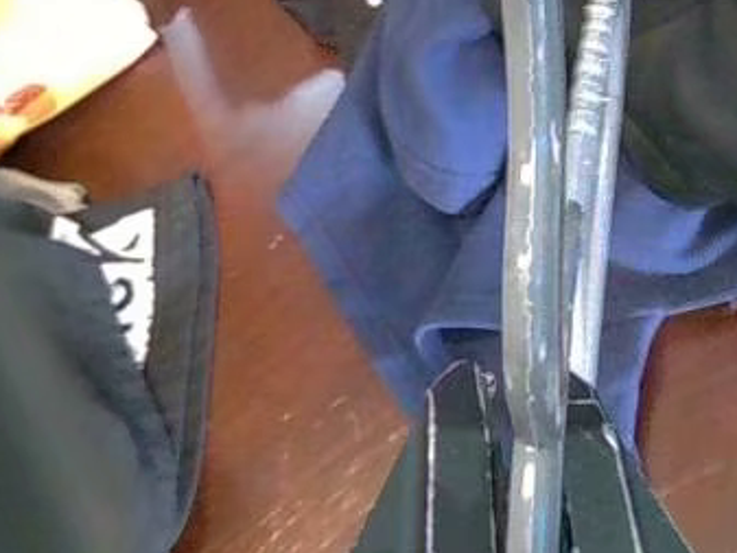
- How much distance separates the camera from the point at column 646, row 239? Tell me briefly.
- Around 0.281 m.
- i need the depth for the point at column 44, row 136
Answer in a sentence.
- It's roughly 0.494 m from the lens.
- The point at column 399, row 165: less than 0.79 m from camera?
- Yes
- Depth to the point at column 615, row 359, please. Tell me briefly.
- Maybe 0.277 m.
